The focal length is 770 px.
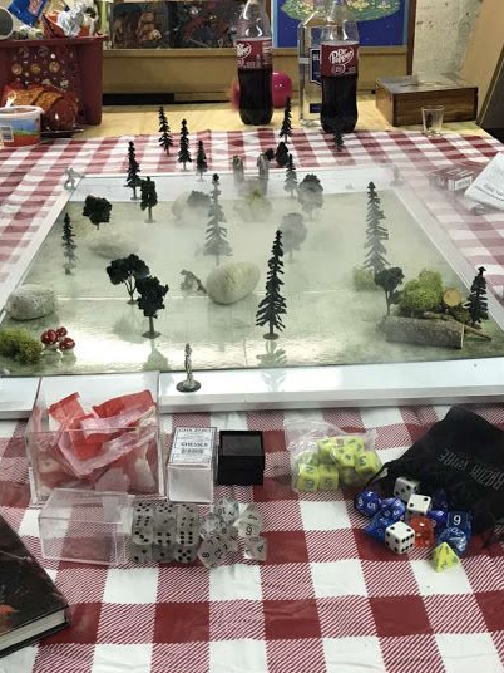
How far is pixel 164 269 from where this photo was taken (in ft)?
4.03

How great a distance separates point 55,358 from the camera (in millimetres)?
1028

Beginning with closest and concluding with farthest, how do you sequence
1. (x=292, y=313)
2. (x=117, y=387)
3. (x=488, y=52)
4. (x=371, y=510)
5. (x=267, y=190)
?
(x=371, y=510), (x=117, y=387), (x=292, y=313), (x=267, y=190), (x=488, y=52)

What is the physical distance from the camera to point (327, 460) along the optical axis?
0.80m

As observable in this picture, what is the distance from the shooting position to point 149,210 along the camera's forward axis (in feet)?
4.79

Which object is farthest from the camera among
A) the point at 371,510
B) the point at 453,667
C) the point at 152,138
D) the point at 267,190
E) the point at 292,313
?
the point at 152,138

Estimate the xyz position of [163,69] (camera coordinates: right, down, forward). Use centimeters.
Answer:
(-28, -85, 244)

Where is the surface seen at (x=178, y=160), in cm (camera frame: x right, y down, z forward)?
(-18, -43, 186)

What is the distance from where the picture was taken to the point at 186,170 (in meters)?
1.77

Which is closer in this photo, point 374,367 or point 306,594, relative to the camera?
point 306,594

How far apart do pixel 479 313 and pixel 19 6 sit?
1.73 metres

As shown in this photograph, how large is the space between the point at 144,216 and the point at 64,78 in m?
0.93

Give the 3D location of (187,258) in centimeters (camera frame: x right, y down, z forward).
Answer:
(-11, -13, 125)

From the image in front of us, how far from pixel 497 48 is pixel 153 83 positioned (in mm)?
1105

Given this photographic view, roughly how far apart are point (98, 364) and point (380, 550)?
47 centimetres

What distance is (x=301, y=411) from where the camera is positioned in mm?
930

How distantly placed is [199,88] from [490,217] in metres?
1.66

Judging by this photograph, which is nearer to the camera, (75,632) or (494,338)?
(75,632)

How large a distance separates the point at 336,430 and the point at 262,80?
5.00 ft

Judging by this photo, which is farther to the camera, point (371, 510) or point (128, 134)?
point (128, 134)

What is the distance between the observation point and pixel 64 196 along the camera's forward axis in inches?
62.5

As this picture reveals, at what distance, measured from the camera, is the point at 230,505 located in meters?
0.75

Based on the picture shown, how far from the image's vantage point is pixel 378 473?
0.79 metres
